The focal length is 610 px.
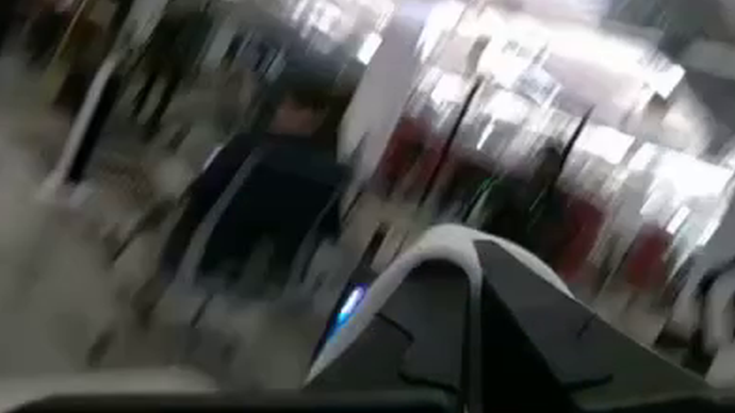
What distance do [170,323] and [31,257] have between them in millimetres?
707

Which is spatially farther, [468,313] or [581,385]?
[468,313]

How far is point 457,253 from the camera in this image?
0.10 meters

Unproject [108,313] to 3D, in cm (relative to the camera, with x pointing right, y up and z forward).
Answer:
(-110.1, -45.4, 268.8)

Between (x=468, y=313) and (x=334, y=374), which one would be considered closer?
(x=334, y=374)

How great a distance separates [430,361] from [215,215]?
2.20 m

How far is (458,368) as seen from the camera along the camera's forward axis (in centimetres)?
6.3

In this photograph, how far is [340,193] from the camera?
244.8cm

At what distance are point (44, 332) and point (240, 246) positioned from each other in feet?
2.69

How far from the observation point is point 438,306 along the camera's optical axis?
0.08 metres

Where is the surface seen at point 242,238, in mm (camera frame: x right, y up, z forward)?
(-461, -115, 2301)

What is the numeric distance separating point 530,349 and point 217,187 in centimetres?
223.7

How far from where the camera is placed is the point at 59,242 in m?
3.09

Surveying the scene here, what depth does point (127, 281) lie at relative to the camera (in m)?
2.85

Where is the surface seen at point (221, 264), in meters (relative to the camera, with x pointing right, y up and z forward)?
(-0.535, -0.212, 2.300)

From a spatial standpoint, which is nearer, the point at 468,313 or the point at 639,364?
the point at 639,364

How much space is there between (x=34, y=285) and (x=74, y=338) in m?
0.39

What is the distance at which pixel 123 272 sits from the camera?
286.5cm

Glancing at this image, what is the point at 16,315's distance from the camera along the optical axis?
2.41m

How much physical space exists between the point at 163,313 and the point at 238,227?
77.0 cm

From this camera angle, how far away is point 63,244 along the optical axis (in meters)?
3.08
